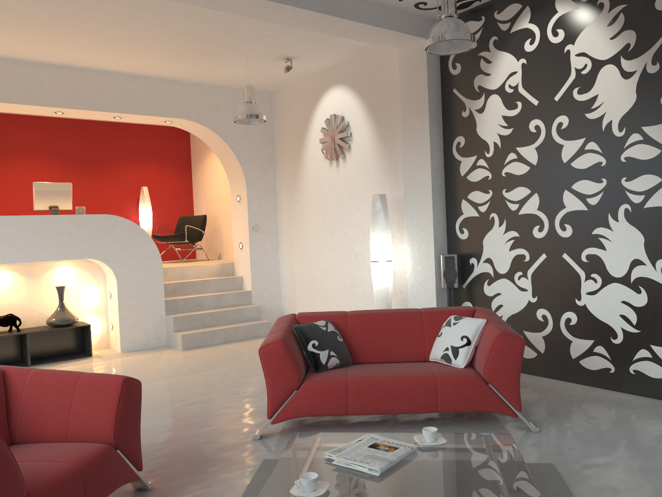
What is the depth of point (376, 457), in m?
2.760
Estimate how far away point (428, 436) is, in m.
2.890
